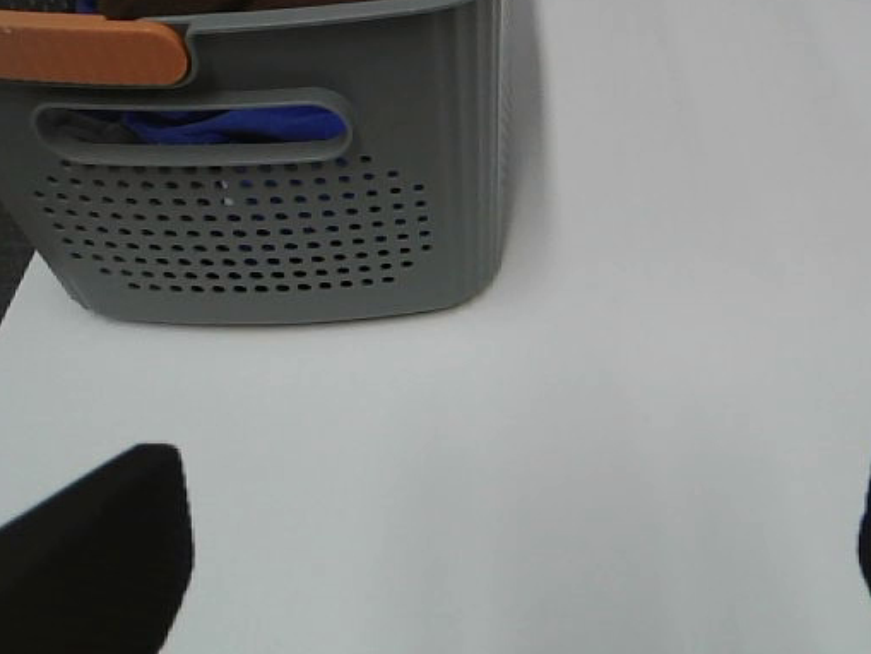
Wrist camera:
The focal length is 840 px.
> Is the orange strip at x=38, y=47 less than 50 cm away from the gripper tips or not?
yes
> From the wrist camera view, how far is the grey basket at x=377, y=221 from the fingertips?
about 277 mm
